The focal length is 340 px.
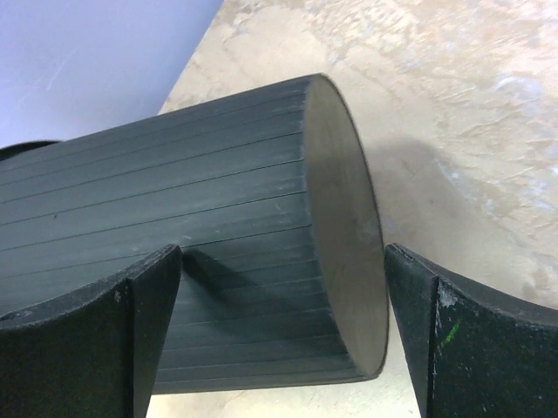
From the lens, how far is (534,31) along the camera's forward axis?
0.266 metres

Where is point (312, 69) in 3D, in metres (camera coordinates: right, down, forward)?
(0.030, -0.156, 0.368)

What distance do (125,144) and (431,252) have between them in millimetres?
235

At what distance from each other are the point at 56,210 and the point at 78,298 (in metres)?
0.099

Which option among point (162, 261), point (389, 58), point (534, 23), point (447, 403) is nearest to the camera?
point (447, 403)

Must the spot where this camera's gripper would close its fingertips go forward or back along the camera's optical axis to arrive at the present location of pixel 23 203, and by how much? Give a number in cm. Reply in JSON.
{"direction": "forward", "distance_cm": 2.1}

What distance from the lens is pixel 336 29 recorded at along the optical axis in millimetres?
363

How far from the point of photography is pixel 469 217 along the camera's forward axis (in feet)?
0.876

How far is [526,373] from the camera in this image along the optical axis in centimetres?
6.3

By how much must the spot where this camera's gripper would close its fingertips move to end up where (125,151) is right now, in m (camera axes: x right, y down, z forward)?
(-0.076, -0.046, 0.015)

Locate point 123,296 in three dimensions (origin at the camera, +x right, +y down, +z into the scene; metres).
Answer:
(-0.046, 0.024, 0.096)

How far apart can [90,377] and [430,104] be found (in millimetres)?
309

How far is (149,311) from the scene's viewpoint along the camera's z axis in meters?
0.114

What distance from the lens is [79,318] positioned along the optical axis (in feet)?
0.250

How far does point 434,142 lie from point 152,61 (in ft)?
1.338

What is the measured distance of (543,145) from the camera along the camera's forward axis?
0.820 ft

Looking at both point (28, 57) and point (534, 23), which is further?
point (28, 57)

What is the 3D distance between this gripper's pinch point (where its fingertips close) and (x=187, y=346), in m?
0.061

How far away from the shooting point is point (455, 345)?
0.288ft

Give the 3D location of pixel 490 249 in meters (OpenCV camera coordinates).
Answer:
(0.155, 0.027, 0.256)

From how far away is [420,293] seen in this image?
0.360ft

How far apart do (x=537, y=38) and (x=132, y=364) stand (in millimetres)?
344

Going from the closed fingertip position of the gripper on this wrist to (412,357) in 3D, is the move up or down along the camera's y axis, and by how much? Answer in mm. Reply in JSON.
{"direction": "down", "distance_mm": 34}

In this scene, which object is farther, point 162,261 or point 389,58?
point 389,58

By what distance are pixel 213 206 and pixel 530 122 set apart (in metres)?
0.254

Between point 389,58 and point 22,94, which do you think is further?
point 22,94

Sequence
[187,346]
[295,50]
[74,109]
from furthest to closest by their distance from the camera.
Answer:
1. [74,109]
2. [295,50]
3. [187,346]
